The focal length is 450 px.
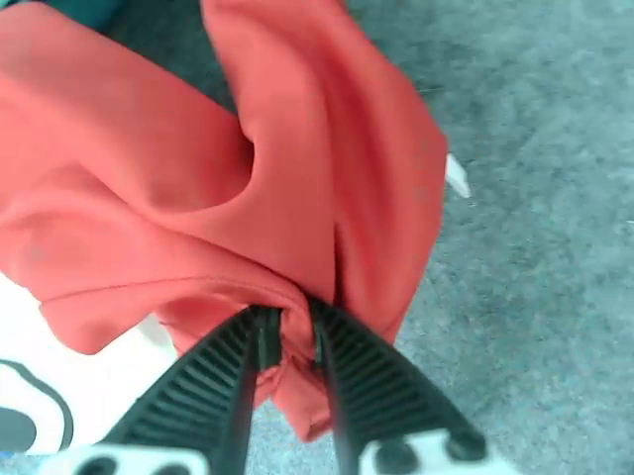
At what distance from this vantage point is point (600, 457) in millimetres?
260

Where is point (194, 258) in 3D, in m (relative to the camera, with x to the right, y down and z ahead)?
(-0.034, 0.006, 0.125)

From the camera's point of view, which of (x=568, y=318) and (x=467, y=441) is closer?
(x=467, y=441)

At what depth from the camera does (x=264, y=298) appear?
128 mm

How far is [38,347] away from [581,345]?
266mm

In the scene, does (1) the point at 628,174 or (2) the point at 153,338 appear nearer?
(2) the point at 153,338

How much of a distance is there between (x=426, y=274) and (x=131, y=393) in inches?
6.11

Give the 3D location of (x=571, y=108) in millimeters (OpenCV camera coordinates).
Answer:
(121, -62, 212)

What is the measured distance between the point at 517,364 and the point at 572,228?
0.261ft

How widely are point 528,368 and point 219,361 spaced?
0.206 meters

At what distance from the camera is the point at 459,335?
24.3 centimetres

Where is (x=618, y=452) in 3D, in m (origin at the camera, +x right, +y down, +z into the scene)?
(0.177, 0.125, 0.259)

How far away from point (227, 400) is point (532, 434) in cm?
23.3

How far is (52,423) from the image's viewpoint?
0.668 ft

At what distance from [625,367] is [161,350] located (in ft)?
0.798

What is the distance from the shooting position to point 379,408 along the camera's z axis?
8.9cm

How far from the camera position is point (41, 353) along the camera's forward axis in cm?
18.8

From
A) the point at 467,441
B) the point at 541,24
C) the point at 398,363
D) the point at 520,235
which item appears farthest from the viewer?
the point at 520,235

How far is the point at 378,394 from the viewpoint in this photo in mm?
93

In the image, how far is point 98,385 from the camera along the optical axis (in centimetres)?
20.3

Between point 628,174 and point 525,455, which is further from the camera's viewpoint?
point 525,455

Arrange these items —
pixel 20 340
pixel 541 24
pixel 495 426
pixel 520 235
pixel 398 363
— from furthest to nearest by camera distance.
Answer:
1. pixel 495 426
2. pixel 520 235
3. pixel 541 24
4. pixel 20 340
5. pixel 398 363

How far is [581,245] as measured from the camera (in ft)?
0.751
